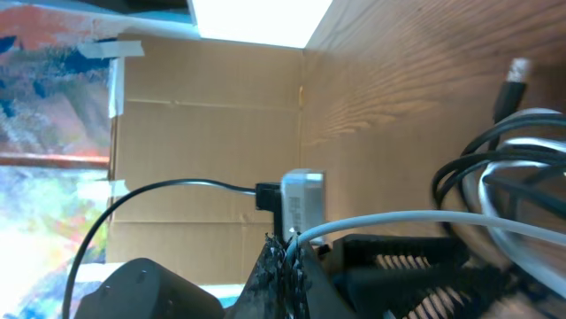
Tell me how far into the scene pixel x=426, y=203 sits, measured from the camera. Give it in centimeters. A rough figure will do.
33 centimeters
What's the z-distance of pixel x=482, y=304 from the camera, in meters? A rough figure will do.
0.14 meters
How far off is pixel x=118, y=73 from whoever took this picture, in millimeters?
889 millimeters
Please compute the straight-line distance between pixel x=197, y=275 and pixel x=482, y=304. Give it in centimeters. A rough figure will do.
92 centimeters
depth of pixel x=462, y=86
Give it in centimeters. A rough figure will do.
28 centimeters
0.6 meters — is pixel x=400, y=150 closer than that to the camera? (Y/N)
Y
